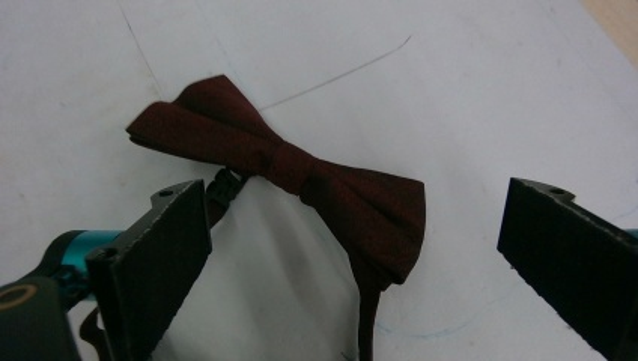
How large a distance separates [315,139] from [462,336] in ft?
0.37

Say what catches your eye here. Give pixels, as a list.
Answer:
- bow tie (301, 170)

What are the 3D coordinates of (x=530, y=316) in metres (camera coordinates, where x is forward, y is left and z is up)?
(0.148, -0.096, -0.062)

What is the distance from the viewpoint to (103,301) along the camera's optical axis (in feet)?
0.18

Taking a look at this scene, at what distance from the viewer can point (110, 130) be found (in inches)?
6.03

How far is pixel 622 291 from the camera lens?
61mm

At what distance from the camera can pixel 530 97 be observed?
6.98 inches

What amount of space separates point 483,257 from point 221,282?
0.394ft

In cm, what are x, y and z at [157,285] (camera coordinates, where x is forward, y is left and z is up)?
(6.9, 3.4, -2.2)

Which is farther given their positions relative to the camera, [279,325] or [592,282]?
[279,325]

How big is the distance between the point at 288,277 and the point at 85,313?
3.04 inches

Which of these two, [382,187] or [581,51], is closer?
[382,187]

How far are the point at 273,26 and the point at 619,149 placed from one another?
197 mm

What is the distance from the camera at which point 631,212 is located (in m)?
0.17

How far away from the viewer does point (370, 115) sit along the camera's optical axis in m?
0.17

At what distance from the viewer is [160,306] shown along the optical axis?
70 millimetres

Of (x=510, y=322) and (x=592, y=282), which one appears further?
(x=510, y=322)

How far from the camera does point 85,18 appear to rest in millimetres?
167
